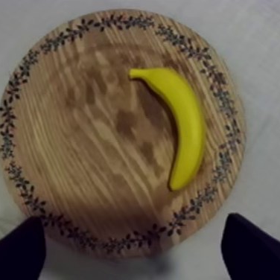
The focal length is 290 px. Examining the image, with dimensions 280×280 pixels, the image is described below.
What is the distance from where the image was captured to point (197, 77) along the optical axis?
364 mm

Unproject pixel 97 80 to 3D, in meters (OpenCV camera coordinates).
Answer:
(-0.057, -0.081, 0.381)

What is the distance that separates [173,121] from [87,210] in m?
0.160

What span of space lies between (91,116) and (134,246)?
0.178 meters

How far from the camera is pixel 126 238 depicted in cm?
35.5

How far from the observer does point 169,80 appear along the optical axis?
0.353m

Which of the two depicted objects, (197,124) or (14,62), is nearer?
(197,124)

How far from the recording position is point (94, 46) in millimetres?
383

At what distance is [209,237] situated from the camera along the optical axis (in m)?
0.351

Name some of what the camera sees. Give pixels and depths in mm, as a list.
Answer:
- banana (188, 123): 341 mm
- board (80, 149): 373 mm

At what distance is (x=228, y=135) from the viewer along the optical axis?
35.0 cm

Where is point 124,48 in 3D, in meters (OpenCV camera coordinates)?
(-0.020, -0.126, 0.380)

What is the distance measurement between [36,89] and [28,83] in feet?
0.052

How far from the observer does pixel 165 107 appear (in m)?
0.369

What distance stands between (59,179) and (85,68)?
154 millimetres

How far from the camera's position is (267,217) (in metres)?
0.347
